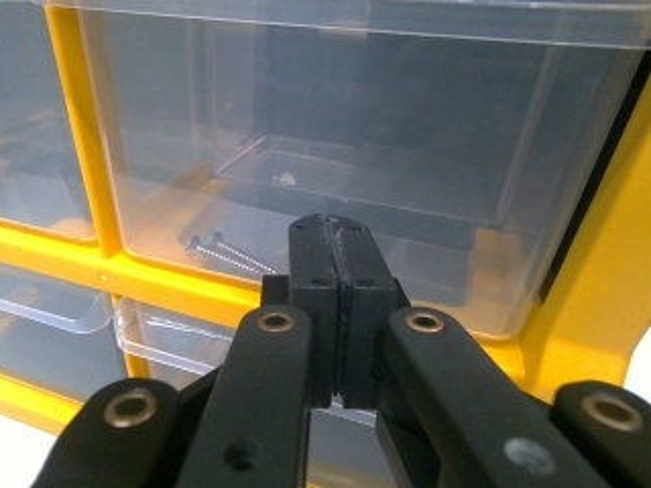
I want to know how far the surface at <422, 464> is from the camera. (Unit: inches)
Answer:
Around 2.6 in
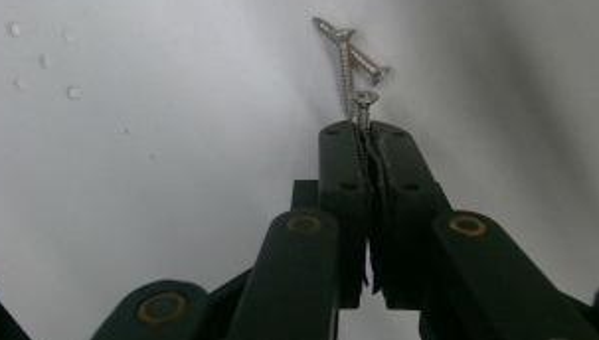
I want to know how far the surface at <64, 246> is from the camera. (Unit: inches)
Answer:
Around 5.2 in
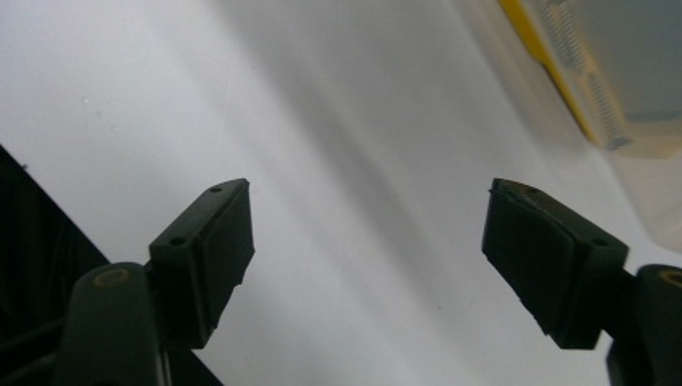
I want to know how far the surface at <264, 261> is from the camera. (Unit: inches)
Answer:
Around 9.0 in
